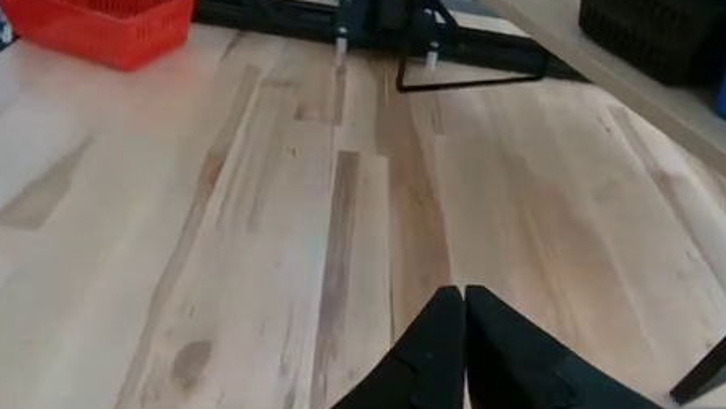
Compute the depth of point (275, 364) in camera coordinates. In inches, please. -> The camera is 11.7 inches from point (275, 364).
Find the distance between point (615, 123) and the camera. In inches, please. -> About 22.9 inches.
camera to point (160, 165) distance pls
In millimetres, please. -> Maybe 422 millimetres.
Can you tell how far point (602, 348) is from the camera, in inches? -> 13.0 inches.
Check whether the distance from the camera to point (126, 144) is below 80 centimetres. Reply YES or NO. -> YES
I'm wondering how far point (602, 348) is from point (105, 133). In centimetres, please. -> Best guess: 41.1 centimetres.
